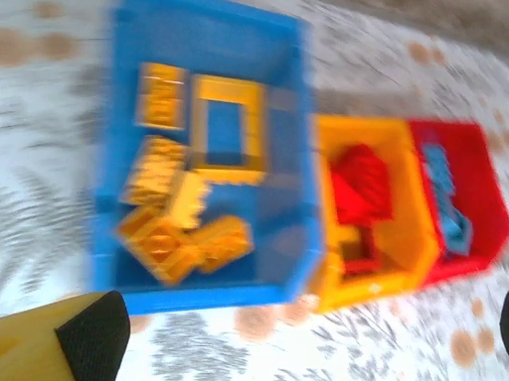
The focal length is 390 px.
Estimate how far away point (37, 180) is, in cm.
31.4
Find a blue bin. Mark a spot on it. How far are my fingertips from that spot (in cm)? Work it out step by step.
Where the fingertips would meet: at (314, 308), depth ≈ 9.4 cm
Blue bin: at (167, 25), depth ≈ 31.6 cm
Ahead = object depth - fingertip depth = 31.6 - 9.4 = 22.2 cm
Right of the fingertips ≈ -11.6 cm
Down from the fingertips ≈ -15.1 cm
Distance = √(ahead² + right² + down²) = √(22.2² + (-11.6)² + (-15.1)²) = 29.2 cm
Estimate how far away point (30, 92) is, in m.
0.331
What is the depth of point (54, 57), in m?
0.348
